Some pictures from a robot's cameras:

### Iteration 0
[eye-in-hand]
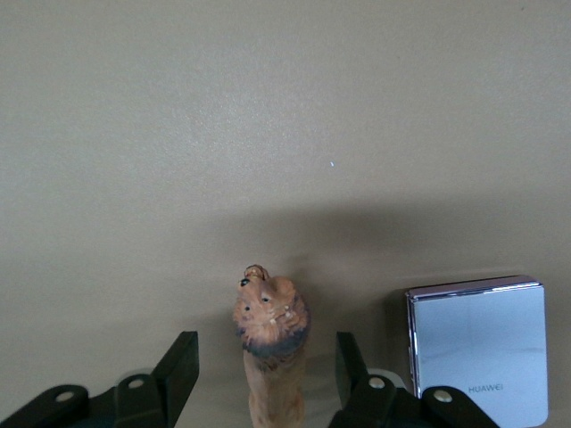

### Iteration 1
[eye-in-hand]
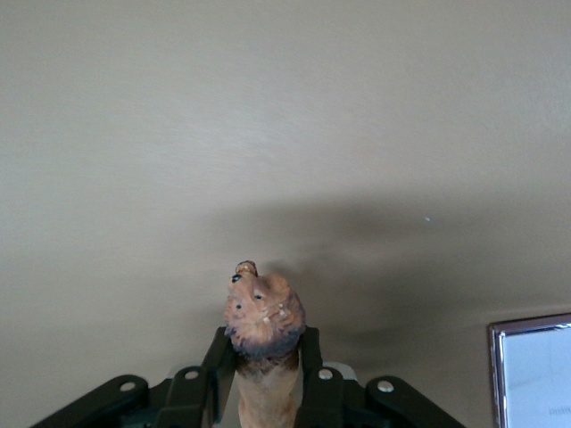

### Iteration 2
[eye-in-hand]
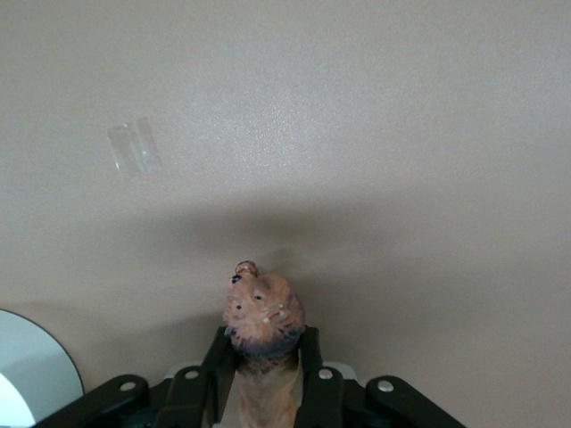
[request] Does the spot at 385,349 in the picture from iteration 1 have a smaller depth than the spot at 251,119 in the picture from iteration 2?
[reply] no
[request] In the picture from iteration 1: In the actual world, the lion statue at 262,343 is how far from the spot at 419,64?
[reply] 0.191 m
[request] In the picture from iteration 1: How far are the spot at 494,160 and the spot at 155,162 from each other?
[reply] 0.221 m
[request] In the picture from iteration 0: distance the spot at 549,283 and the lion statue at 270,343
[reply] 0.176 m
